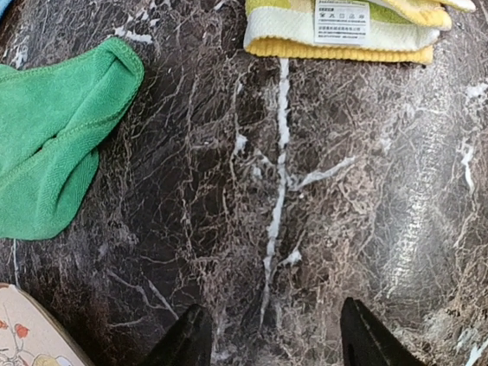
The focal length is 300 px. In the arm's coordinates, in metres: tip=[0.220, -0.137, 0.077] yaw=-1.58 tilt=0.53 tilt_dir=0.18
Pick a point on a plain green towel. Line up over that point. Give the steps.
Plain green towel: pixel (61, 108)
Going straight down, the gripper lands at: (289, 267)
Gap right in the picture ≈ -0.156 m
Gap up in the picture ≈ 0.102 m
Picture right, in the arm's axes = (cos(yaw), sin(yaw)) = (cos(-1.58), sin(-1.58)) = (-0.009, -1.000)
Picture up, in the arm's axes = (-sin(yaw), cos(yaw)) = (1.000, -0.009)
Move = gap right × picture right + gap up × picture up = -0.156 × (-0.009, -1.000) + 0.102 × (1.000, -0.009) = (0.103, 0.155) m
Goal = tip + move = (0.220, -0.137) + (0.103, 0.155) = (0.323, 0.018) m
Distance to move = √(0.103² + 0.155²) = 0.186 m
Lined up before moving (within 0.02 m)? 0.186 ≥ 0.02, so no
